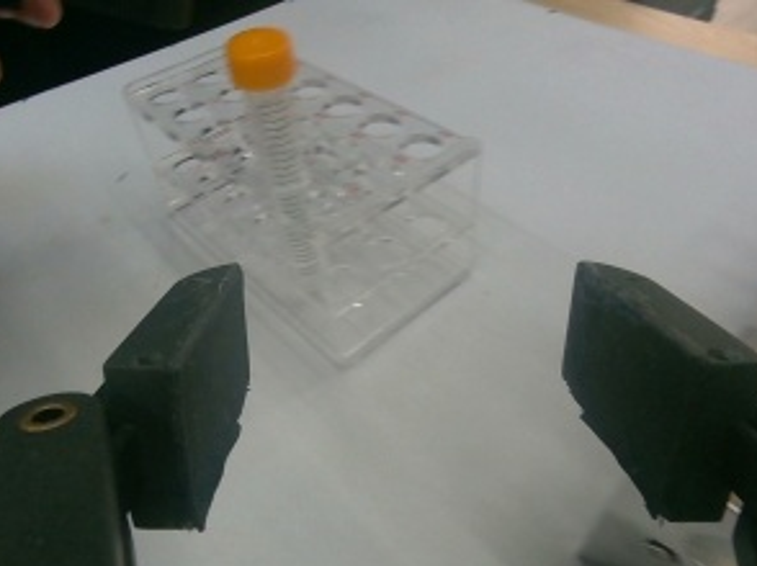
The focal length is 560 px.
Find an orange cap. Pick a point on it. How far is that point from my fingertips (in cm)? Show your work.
Where the fingertips would meet: at (411, 341), depth ≈ 11.2 cm
Orange cap: at (261, 47), depth ≈ 16.9 cm
Ahead = object depth − fingertip depth = 16.9 − 11.2 = 5.7 cm
Right of the fingertips ≈ -4.1 cm
Down from the fingertips ≈ -8.6 cm
Total distance = √(ahead² + right² + down²) = √(5.7² + (-4.1)² + (-8.6)²) = 11.1 cm
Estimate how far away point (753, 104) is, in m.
0.35
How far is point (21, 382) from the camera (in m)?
0.24
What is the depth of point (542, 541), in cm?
18.6
